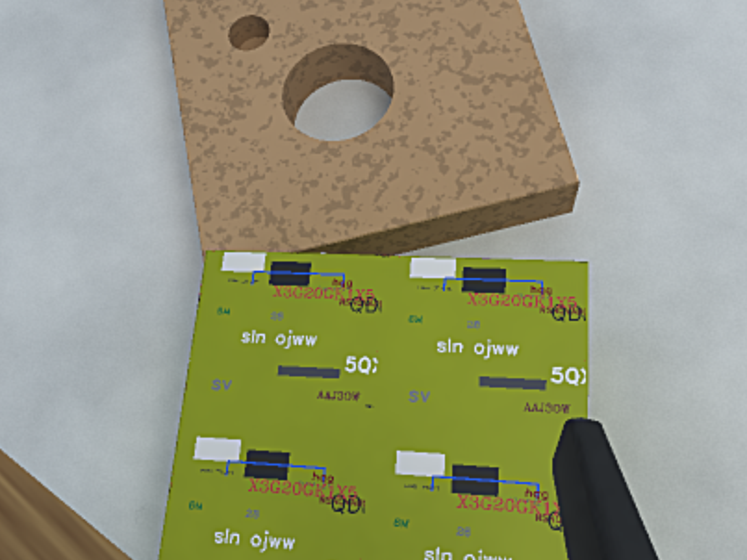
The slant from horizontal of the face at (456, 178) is 0 deg.
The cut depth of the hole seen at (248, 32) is 0.013 m.
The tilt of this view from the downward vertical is 22 deg.
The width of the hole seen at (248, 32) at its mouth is 0.016 m.
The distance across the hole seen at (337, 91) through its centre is 0.042 m.
